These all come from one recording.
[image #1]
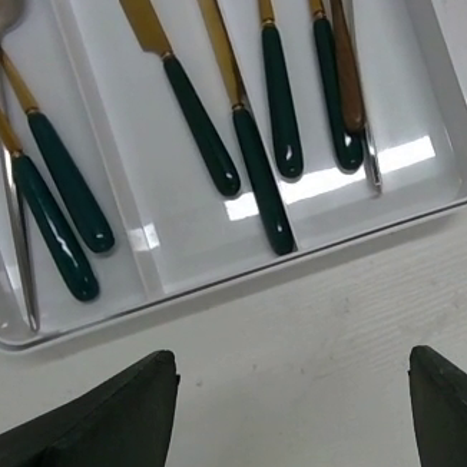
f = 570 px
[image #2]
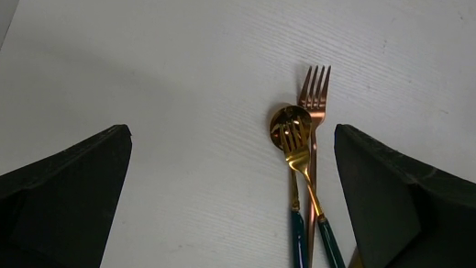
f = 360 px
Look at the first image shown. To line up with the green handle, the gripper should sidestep left.
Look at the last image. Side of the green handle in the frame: right.
